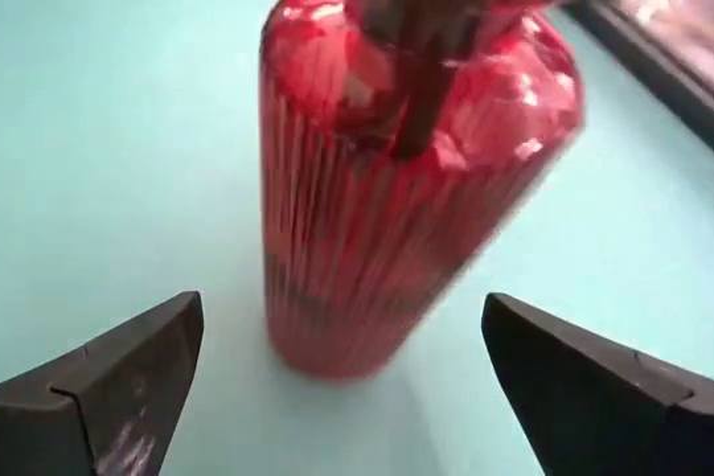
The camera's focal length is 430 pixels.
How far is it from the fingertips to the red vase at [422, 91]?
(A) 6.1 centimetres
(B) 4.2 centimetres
A
